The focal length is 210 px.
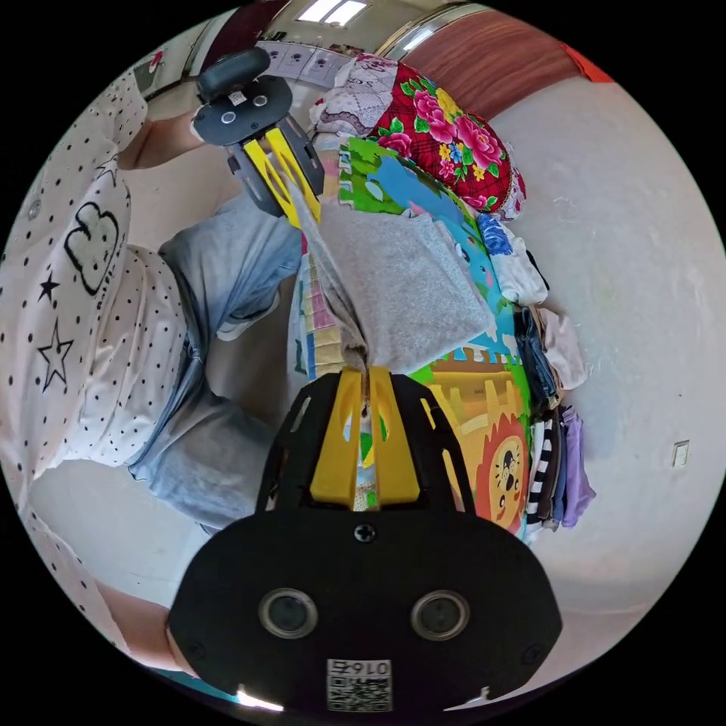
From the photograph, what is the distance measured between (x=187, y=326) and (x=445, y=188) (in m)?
0.940

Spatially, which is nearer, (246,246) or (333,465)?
(333,465)

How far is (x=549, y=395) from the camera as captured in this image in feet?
1.840

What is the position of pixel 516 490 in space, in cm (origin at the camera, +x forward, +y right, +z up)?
(46.2, 43.9, -34.8)

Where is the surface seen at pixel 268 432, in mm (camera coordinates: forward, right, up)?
(458, -227, -148)

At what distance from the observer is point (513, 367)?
22.03 inches

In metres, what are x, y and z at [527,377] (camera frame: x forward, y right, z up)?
(0.621, 0.571, -0.028)

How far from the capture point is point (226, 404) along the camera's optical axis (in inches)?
15.52

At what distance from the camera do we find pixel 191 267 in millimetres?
303

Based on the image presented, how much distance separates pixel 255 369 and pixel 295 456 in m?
0.810

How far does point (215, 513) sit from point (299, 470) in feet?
1.201

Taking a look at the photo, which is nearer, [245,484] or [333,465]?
[333,465]

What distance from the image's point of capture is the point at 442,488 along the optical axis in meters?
0.059

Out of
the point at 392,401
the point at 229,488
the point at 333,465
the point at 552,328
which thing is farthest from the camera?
the point at 552,328

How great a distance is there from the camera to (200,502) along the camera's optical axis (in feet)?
0.820

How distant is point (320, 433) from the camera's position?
7.7 cm

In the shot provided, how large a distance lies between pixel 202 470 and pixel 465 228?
0.980 metres

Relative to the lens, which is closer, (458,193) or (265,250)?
(265,250)

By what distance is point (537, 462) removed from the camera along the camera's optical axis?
518 millimetres

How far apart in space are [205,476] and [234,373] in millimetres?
537

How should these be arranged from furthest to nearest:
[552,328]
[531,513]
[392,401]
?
[552,328], [531,513], [392,401]

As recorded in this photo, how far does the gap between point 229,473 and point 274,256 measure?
1.522 feet

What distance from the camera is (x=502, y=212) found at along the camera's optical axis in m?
0.743
